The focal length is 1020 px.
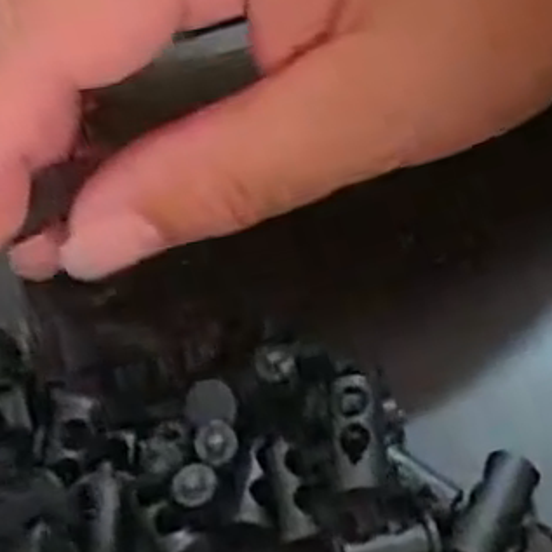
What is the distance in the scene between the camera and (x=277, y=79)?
6.41 inches

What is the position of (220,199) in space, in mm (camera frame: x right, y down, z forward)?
(-9, -13, 170)

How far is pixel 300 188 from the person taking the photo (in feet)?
0.56

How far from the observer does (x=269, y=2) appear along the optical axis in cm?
15.2

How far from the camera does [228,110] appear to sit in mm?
165

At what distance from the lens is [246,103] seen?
16.4cm

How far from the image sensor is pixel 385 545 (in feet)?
0.51

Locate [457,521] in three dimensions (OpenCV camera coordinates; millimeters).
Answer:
(28, 37, 157)

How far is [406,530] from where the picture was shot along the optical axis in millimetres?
156

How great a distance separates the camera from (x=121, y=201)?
172 millimetres

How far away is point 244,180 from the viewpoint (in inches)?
6.59

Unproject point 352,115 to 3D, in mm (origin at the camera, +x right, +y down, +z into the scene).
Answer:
(12, -26, 162)
